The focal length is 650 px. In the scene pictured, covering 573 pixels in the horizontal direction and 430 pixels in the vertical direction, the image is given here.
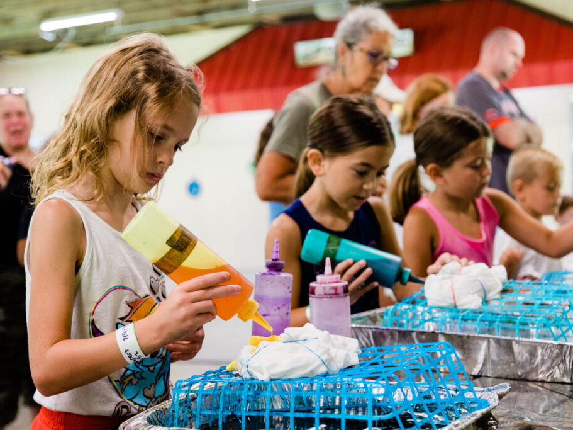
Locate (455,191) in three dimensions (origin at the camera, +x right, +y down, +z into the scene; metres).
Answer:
(0.54, -0.08, 2.07)

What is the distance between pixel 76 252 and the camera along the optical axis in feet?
3.42

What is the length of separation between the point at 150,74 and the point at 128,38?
0.39 ft

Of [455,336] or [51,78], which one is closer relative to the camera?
[455,336]

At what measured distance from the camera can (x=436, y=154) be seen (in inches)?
81.9

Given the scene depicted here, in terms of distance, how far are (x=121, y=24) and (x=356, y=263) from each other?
952 cm

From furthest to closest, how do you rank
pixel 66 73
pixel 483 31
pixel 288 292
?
pixel 66 73
pixel 483 31
pixel 288 292

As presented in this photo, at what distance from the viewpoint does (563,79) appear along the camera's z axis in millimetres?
6994

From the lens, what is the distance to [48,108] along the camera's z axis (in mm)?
10688

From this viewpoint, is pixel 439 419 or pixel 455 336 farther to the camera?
pixel 455 336

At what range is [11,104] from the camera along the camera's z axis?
3.36 m

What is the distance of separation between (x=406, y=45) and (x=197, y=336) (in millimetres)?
7315

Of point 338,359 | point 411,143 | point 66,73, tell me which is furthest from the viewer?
point 66,73

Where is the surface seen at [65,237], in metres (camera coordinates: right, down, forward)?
(-0.34, 0.04, 1.02)

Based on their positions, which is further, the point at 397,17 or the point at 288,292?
the point at 397,17

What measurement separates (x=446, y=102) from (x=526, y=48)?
4.18m

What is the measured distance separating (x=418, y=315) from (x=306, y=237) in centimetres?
29

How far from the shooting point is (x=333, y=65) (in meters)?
2.47

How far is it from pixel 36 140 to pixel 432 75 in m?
8.91

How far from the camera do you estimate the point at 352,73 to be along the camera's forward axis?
239 cm

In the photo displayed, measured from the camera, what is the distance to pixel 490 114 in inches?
164

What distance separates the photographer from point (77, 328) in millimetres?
1072

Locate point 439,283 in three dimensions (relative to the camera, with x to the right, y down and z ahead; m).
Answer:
(0.32, 0.14, 1.38)
